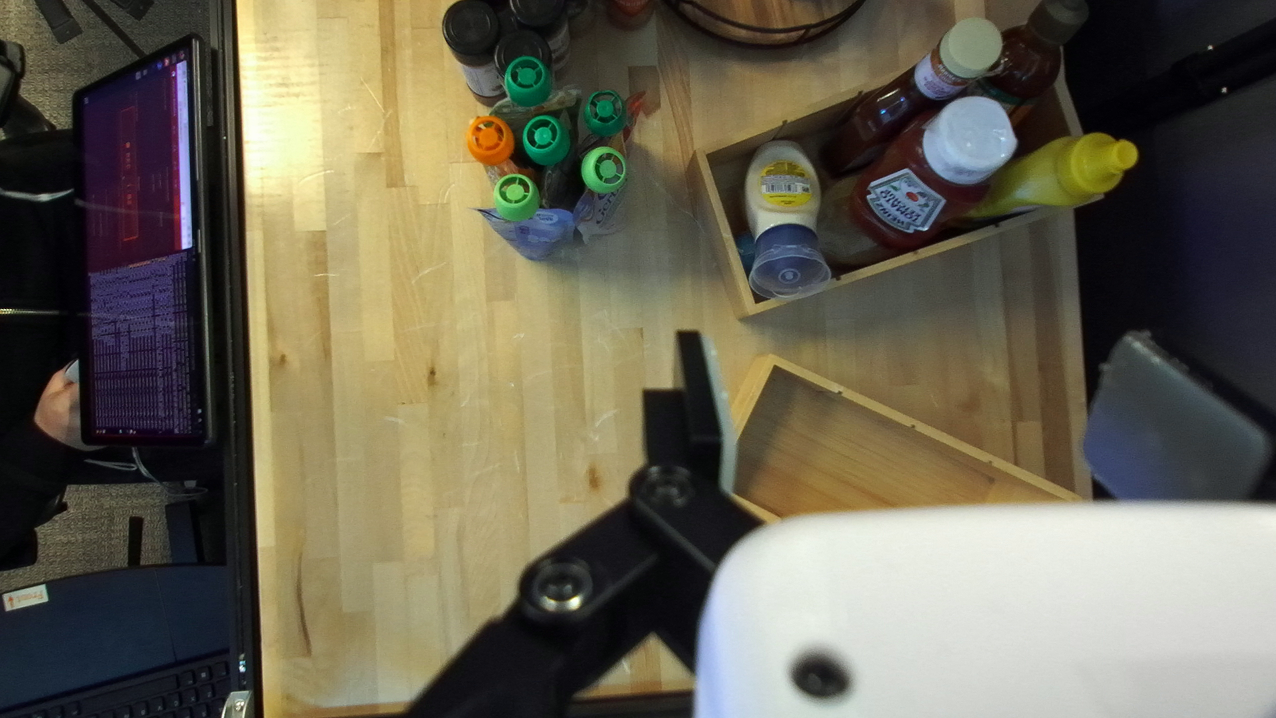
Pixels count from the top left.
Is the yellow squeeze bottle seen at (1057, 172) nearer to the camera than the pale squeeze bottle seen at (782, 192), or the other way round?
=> The yellow squeeze bottle is closer.
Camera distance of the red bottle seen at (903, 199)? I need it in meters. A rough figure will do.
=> 0.52m or so.
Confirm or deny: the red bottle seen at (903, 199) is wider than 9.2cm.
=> No
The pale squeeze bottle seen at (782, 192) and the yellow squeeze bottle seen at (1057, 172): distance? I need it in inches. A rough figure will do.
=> roughly 8in
